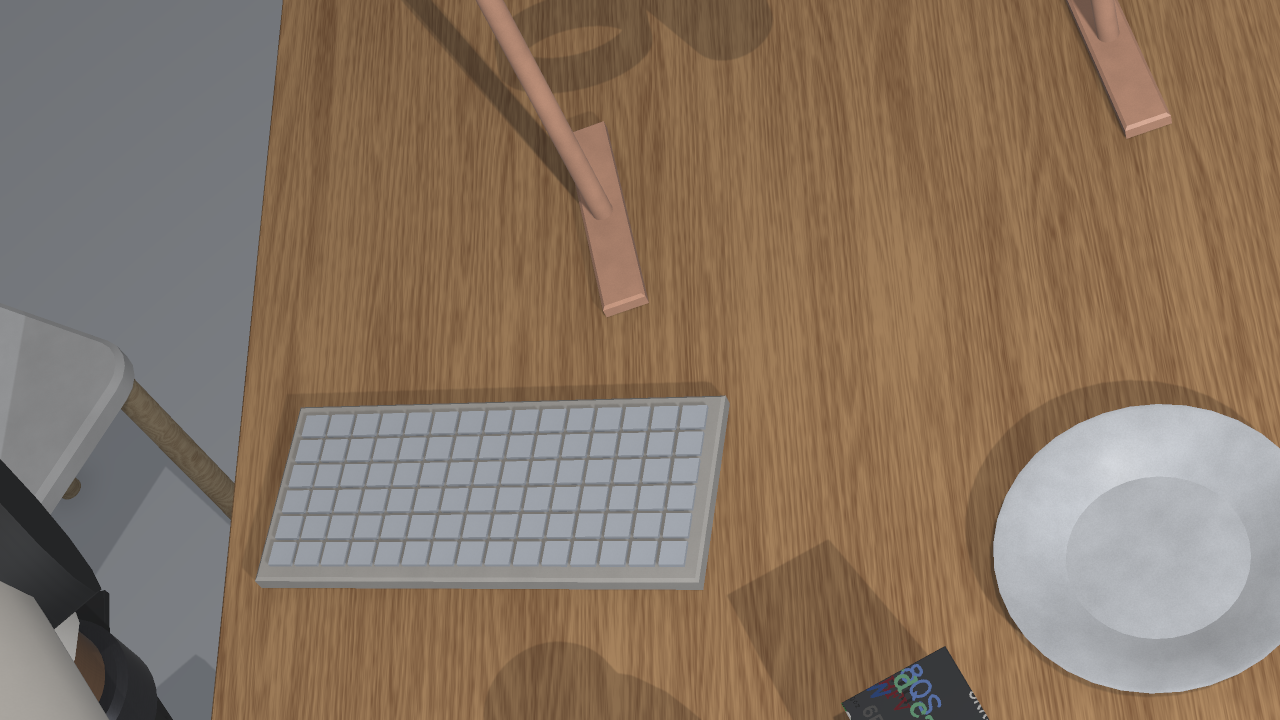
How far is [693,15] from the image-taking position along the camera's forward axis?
4.894ft

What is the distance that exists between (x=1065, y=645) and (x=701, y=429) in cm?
27.2

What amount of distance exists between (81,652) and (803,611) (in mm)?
453

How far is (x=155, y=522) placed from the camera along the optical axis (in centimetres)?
234.9

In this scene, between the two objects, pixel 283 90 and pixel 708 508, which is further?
pixel 283 90

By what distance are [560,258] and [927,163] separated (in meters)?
0.26

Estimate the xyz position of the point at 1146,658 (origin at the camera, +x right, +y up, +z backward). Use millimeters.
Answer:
(277, -163, -1121)

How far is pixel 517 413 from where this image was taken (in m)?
1.33

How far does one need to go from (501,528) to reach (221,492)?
2.674 ft

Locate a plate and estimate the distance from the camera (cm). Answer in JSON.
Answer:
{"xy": [1146, 548], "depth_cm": 116.2}

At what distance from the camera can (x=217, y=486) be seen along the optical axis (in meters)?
2.02

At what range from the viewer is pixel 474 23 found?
1555mm

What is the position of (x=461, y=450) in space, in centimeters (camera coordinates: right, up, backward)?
(-11.5, -5.9, -132.6)

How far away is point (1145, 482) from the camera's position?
1.18 metres

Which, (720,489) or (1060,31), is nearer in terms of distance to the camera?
(720,489)

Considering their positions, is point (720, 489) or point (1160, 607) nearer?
point (1160, 607)

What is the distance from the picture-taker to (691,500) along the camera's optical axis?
4.115ft

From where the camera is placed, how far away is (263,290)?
1.48 m
